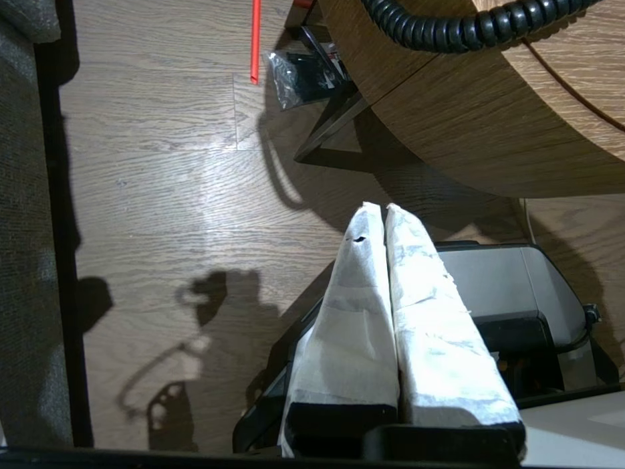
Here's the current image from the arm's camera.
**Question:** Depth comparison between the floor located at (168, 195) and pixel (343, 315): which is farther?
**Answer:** floor located at (168, 195)

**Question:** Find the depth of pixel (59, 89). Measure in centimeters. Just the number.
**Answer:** 70.1

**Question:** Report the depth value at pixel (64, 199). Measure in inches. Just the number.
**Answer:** 27.7

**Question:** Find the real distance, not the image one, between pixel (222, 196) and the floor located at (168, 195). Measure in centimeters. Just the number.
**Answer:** 8.8

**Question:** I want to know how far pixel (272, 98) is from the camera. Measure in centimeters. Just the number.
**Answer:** 76.9

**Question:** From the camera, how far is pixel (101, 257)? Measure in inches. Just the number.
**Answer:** 28.1

